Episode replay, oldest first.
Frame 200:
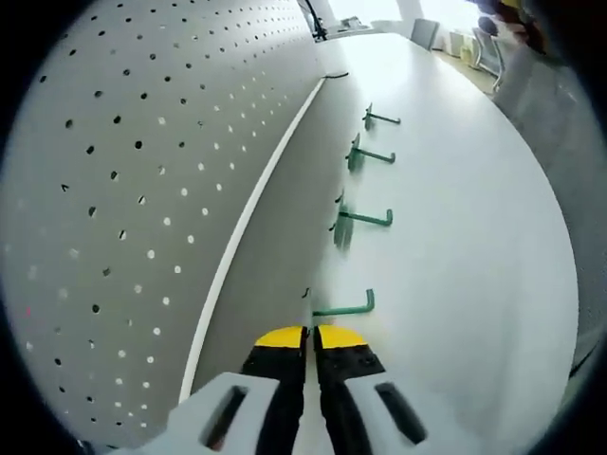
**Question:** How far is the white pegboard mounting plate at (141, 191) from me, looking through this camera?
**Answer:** 0.094 meters.

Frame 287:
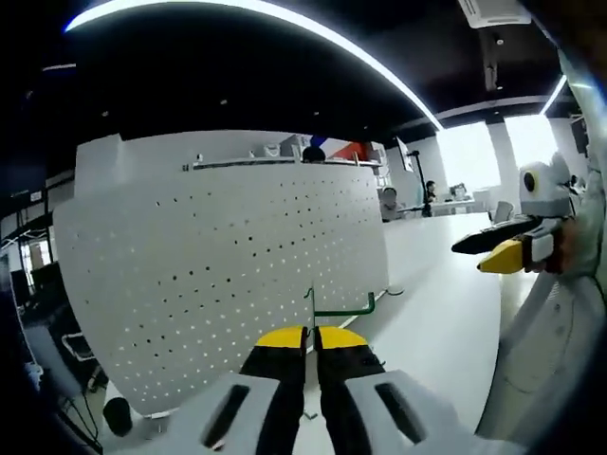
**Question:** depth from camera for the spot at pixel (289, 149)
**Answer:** 2.893 meters.

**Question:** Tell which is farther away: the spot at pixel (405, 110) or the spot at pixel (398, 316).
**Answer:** The spot at pixel (405, 110).

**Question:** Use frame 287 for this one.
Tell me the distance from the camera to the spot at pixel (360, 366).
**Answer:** 0.061 meters.

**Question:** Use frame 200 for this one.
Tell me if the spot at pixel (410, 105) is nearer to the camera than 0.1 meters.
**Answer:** No.

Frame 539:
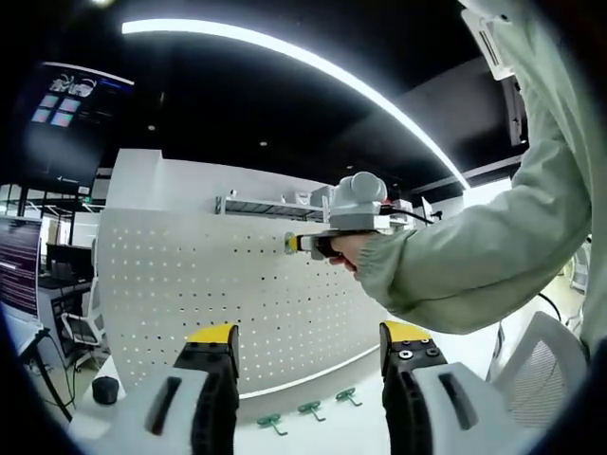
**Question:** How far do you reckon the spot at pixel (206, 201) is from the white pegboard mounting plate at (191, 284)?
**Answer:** 2.634 meters.

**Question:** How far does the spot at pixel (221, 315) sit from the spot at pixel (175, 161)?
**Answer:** 2.982 meters.

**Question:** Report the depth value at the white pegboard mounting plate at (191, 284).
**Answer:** 0.287 meters.

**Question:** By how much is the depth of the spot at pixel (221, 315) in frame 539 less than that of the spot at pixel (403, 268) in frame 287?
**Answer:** 0.387 meters.

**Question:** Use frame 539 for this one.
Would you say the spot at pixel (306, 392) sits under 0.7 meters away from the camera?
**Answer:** Yes.

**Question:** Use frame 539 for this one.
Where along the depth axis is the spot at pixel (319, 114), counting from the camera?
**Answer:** 2.273 meters.

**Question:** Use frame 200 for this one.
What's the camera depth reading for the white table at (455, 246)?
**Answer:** 0.114 meters.

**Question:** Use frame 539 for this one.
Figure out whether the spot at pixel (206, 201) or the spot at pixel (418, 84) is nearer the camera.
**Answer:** The spot at pixel (418, 84).

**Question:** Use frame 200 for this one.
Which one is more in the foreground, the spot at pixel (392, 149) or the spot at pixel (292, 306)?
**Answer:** The spot at pixel (292, 306).

